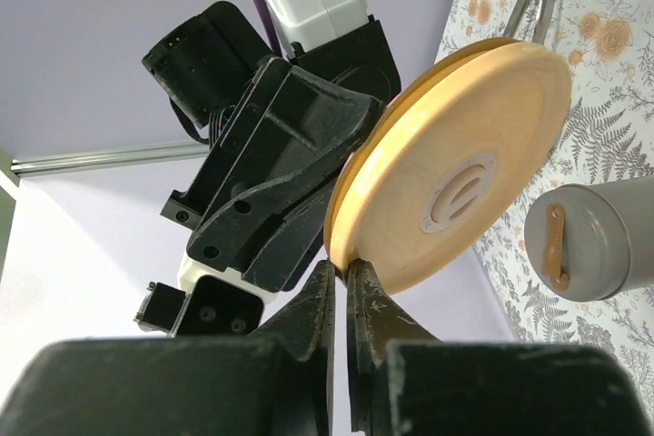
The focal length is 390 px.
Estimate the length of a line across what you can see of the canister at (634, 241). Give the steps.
Real size ~ 9.5 cm
Edges: (626, 180), (640, 286)
Apparent size = sqrt((640 - 626)**2 + (286 - 180)**2) = 107 px
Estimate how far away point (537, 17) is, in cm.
55.5
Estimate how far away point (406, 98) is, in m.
0.112
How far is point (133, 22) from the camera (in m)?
0.685
